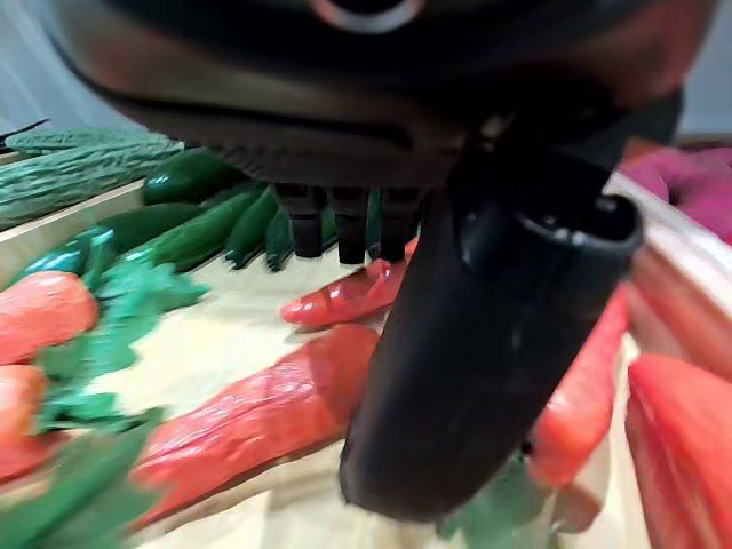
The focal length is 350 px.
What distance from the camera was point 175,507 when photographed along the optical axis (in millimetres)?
106

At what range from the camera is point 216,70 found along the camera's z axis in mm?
41

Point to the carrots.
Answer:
(264, 412)

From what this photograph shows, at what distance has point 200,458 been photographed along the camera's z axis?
0.110 metres

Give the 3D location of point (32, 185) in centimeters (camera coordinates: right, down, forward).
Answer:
(-25.9, -7.5, 25.0)

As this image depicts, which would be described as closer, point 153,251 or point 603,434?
point 603,434

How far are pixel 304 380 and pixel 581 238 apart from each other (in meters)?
0.110

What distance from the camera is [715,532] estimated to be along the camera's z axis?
7.3cm

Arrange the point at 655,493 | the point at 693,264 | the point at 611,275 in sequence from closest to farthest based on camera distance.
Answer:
the point at 611,275
the point at 655,493
the point at 693,264

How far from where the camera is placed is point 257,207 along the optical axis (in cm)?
31.5

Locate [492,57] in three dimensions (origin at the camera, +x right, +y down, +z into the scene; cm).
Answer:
(1.2, -2.6, 4.0)

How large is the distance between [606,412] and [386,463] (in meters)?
0.076

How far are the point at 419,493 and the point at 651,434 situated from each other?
80mm

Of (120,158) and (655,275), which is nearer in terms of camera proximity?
(655,275)

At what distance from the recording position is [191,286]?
0.779ft

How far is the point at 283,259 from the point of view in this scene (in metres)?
0.277

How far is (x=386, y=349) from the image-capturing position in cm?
6.5

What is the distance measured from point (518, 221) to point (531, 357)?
2.0cm
